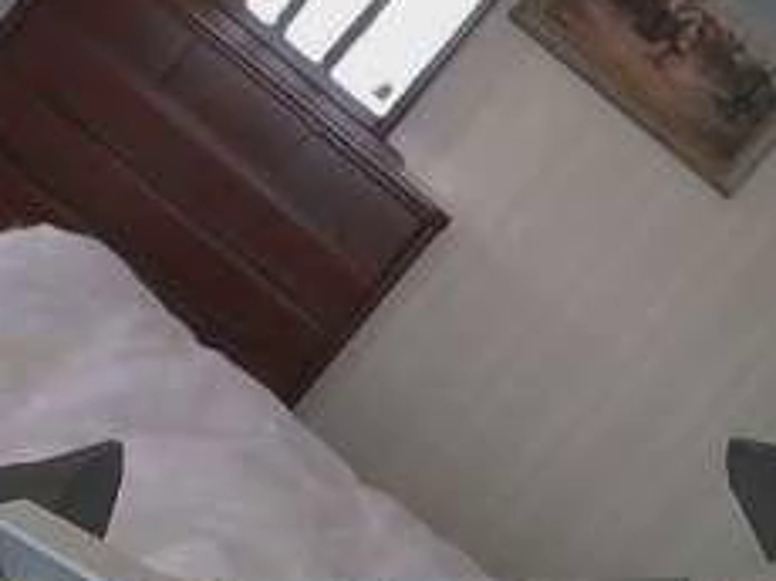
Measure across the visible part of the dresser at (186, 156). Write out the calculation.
Actual size ≈ 114.3 cm
Endpoints: (7, 18), (372, 301)
Size in the image = √((372 - 7)² + (301 - 18)²) = 462 px
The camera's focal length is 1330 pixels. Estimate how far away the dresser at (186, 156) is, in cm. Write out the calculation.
Distance from the camera = focal length · actual size / size in the image = 1330 · 114.3 / 462 = 329.0 cm
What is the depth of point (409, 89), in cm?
368.9
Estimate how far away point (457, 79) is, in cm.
372.0
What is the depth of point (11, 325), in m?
1.313
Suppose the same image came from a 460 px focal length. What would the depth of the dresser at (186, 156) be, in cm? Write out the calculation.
Distance from the camera = focal length · actual size / size in the image = 460 · 114.3 / 462 = 113.8 cm
